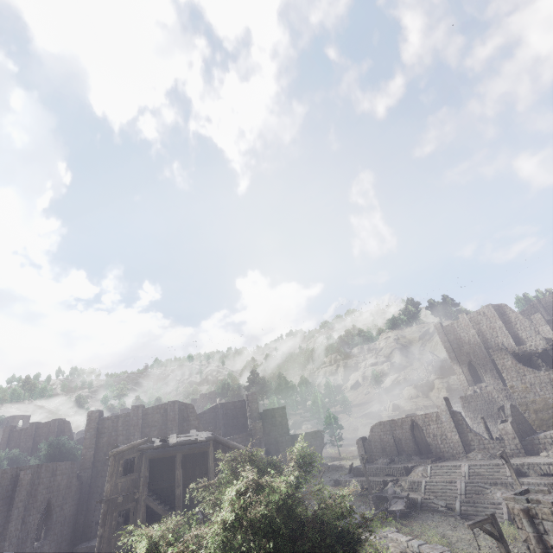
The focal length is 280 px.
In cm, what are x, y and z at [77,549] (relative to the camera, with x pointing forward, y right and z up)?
(2597, -1871, -2568)

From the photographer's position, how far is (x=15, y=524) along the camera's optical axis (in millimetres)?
21094

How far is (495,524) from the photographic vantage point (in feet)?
39.0

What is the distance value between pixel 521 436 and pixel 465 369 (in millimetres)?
23037

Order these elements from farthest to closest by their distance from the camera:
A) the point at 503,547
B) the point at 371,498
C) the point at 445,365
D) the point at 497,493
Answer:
the point at 445,365 > the point at 371,498 > the point at 497,493 > the point at 503,547

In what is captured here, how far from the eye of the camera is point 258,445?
33094 mm

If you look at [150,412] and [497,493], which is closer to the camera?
[497,493]

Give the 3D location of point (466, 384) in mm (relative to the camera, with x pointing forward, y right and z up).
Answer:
(48812, 33482, -18991)

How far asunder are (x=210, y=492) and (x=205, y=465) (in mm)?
14069

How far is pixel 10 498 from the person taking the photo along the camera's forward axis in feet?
69.9

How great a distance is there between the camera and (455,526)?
22.2 m

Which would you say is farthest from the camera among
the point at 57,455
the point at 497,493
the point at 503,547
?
the point at 57,455

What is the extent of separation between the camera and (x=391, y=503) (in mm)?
26500

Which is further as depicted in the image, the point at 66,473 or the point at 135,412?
the point at 135,412

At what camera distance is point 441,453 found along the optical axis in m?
33.0

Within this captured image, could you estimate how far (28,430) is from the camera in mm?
51031

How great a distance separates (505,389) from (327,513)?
4850 cm

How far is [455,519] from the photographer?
23.5 m

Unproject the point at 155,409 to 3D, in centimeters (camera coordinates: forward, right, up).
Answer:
(3438, -1509, -1660)

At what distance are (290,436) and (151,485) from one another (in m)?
31.3

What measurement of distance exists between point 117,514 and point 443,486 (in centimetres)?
2889

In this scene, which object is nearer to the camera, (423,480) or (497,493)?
(497,493)

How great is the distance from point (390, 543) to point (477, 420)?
33696mm
